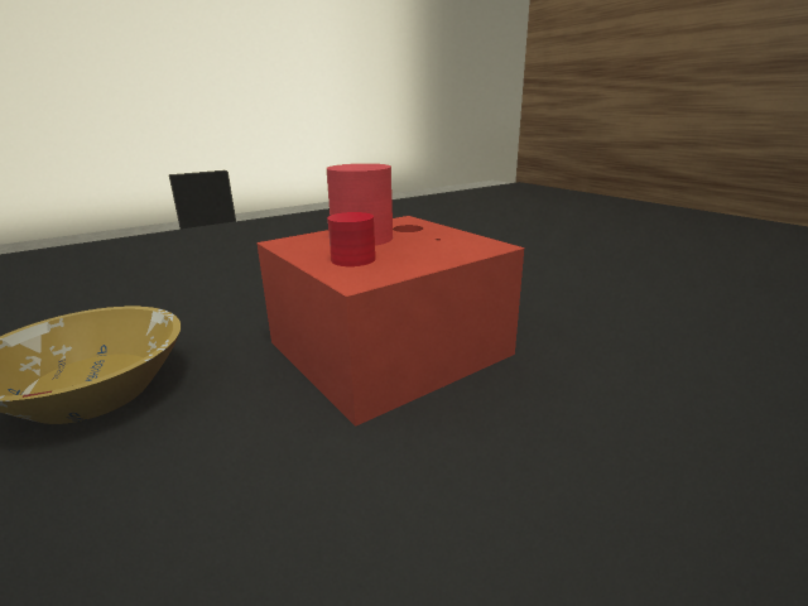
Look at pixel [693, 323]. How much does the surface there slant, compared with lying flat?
0 degrees
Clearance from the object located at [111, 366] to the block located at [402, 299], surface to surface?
2 in
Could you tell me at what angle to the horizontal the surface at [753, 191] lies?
90 degrees
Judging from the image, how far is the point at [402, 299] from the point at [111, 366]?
8 in
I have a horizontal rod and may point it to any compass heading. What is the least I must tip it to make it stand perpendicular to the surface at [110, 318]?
31 degrees
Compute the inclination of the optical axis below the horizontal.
23 degrees
